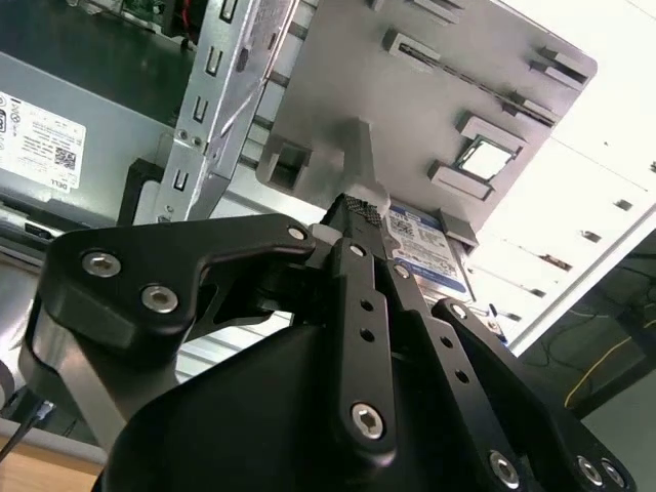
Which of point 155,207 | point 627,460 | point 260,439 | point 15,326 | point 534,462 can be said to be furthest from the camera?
point 627,460

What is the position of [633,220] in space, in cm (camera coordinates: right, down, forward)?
(30.0, -2.3, 39.1)

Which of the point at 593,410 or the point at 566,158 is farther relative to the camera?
the point at 593,410

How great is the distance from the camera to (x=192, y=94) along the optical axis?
0.581 ft

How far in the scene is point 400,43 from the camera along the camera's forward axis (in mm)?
291

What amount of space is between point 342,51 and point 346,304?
28.0 cm

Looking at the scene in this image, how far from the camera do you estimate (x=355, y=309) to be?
0.294ft

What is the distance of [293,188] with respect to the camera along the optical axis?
1.116 feet

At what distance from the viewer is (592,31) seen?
0.307 metres

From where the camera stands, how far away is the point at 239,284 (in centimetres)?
10.3

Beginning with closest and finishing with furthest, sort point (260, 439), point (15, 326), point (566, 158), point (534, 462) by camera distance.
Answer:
point (260, 439), point (534, 462), point (566, 158), point (15, 326)

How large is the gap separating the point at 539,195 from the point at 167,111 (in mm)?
332

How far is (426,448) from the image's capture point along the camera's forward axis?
0.233 feet

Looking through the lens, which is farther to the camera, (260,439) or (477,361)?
(477,361)

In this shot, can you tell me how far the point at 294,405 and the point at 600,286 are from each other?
1.637 meters

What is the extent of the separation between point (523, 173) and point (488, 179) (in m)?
0.036

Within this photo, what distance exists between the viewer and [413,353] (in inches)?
3.77

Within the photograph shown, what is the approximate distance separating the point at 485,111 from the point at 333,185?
14.3 centimetres

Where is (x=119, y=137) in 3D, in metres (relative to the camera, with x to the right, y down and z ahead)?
(-0.104, -0.053, 0.203)

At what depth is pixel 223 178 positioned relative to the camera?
370 mm

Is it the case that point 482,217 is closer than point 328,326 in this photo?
No

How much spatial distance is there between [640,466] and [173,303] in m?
2.050

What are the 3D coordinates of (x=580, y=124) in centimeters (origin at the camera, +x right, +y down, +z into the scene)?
(21.8, -10.3, 34.5)
